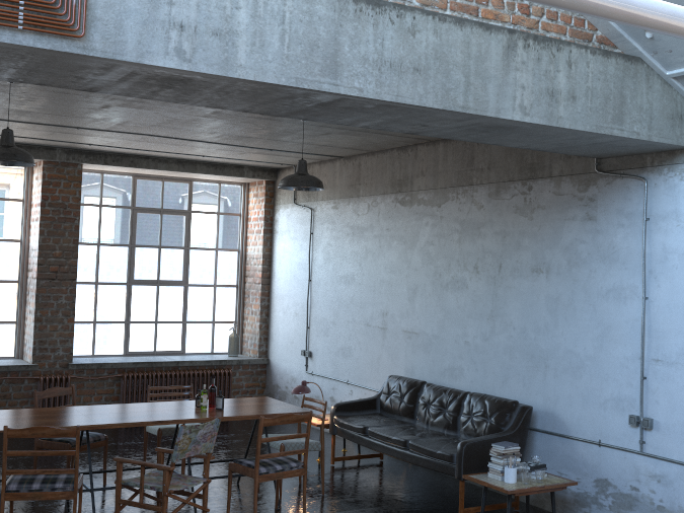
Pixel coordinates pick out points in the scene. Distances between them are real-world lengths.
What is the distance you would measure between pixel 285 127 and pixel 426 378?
3.40m

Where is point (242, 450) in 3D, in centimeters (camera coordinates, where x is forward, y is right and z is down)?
(1139, -123, 242)

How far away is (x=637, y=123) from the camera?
7071mm

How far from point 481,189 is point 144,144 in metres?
4.88

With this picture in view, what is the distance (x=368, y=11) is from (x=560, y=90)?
1.73m

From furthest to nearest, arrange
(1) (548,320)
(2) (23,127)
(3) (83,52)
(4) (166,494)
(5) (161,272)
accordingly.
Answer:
(5) (161,272) → (2) (23,127) → (1) (548,320) → (4) (166,494) → (3) (83,52)

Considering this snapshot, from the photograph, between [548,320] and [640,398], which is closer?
[640,398]

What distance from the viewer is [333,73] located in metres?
5.71

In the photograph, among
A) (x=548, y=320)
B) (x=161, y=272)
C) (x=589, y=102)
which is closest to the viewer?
(x=589, y=102)

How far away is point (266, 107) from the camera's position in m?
6.37

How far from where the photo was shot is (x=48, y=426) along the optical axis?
7.27 metres

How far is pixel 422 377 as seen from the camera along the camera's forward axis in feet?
35.5

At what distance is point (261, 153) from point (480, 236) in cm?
407

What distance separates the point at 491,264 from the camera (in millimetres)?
9730

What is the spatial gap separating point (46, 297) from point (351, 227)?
14.6 ft

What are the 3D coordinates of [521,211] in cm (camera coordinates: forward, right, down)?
(934, 188, -47)

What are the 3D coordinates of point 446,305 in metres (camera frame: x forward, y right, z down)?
(10.44, 1.22, 0.57)

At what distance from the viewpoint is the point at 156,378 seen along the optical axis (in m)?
13.6

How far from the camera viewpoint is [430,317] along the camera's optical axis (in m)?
10.7

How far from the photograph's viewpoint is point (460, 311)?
10.2 meters

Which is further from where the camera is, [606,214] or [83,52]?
[606,214]

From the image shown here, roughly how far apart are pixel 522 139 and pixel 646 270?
66.8 inches

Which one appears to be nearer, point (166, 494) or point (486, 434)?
point (166, 494)
